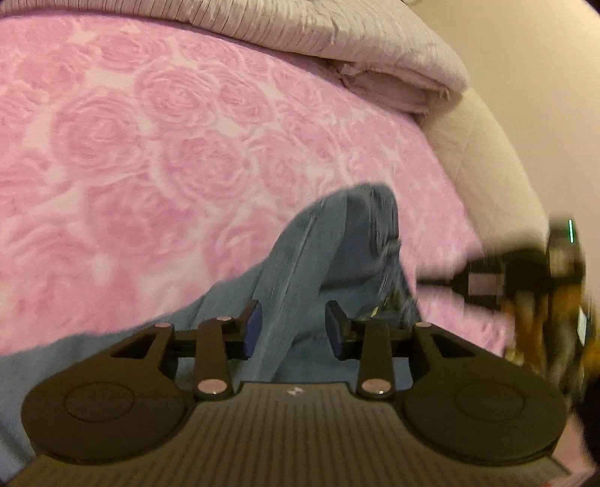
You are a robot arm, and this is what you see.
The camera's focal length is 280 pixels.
pixel (505, 144) camera range	74.5 centimeters
the pink rose-patterned bedspread seen at (149, 149) camera range	26.5 centimeters
pixel (143, 47) depth value	30.2 centimeters
distance from camera to the folded pale quilt seen at (337, 41)	49.7 centimeters
greater camera distance (pixel (459, 121), pixel (271, 184))	pixel (459, 121)
